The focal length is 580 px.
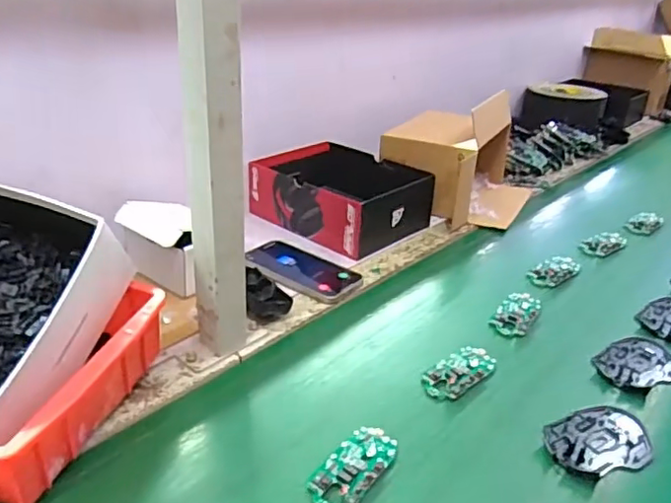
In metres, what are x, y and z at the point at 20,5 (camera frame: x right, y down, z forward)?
(-0.328, -0.256, 0.606)

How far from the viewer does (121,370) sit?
0.52m

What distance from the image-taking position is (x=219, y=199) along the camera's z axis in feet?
1.76

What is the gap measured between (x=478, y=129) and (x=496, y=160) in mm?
247

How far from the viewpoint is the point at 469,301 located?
0.76 metres

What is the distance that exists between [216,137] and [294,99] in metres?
0.49

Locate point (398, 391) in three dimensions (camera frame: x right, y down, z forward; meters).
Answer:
(0.064, 0.143, 0.598)

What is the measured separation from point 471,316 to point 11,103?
58.5 cm

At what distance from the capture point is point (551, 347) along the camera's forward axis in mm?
688

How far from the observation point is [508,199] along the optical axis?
1073mm

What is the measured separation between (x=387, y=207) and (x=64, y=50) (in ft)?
1.51

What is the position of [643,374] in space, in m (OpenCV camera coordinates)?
(0.341, 0.136, 0.645)

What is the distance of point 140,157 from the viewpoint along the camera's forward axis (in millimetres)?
756

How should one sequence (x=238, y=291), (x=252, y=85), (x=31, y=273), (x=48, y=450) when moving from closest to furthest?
(x=48, y=450)
(x=31, y=273)
(x=238, y=291)
(x=252, y=85)

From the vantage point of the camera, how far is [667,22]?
2.20 m

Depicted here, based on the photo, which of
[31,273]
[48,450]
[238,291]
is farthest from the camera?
[238,291]

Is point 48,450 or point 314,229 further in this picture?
point 314,229

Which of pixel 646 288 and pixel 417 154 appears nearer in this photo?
pixel 646 288

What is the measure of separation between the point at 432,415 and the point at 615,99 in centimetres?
126.7

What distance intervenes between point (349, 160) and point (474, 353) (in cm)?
47.7

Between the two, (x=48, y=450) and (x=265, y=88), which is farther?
(x=265, y=88)

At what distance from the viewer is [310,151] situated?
1.03 meters

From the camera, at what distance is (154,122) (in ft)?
2.46
